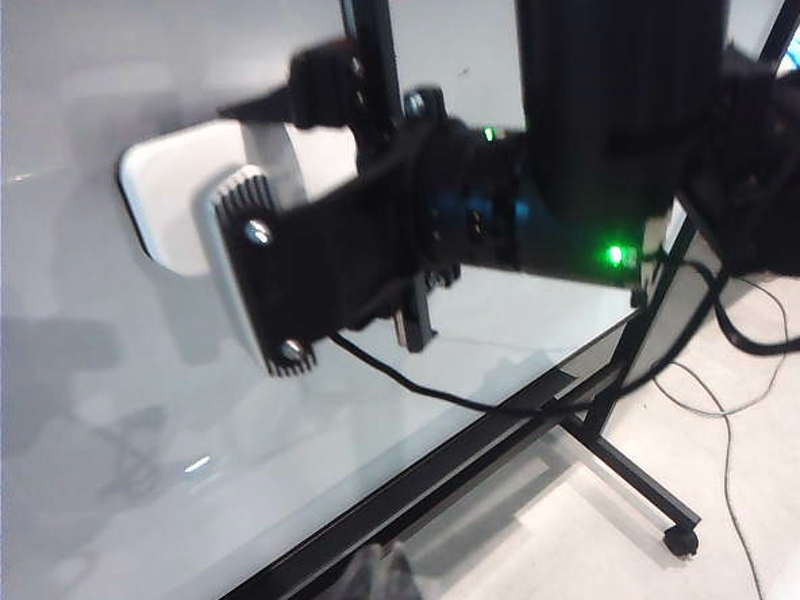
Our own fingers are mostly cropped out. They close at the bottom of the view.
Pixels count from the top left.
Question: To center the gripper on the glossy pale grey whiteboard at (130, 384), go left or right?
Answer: left

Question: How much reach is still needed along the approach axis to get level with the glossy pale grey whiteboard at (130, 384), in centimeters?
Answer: 23.6cm

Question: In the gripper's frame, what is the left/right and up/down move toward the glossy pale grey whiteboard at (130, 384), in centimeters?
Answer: 17.8cm left, 12.8cm down

